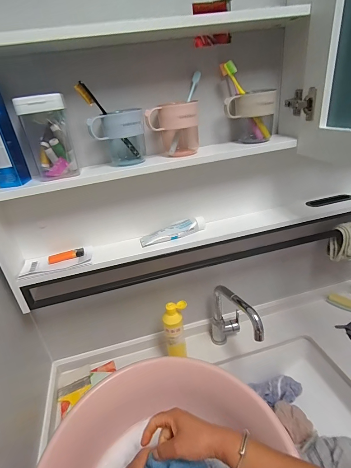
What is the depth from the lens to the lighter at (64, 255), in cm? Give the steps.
Opposite edges: (47, 261), (84, 251)
True size across the line of sight ≈ 9.0 cm
Size in pixels = √((84 − 47)² + (261 − 251)²) = 38 px
Focal length ≈ 270 px
Distance = focal length × true size / size in pixels = 270 × 9.0 / 38 = 63.9 cm
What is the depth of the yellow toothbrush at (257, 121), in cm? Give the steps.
Opposite edges: (225, 62), (264, 140)
True size across the line of sight ≈ 18.5 cm
Size in pixels = √((264 − 225)² + (140 − 62)²) = 87 px
Distance = focal length × true size / size in pixels = 270 × 18.5 / 87 = 57.4 cm
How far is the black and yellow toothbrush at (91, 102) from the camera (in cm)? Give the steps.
Opposite edges: (77, 83), (138, 158)
True size across the line of sight ≈ 19.3 cm
Size in pixels = √((138 − 77)² + (158 − 83)²) = 97 px
Distance = focal length × true size / size in pixels = 270 × 19.3 / 97 = 53.7 cm
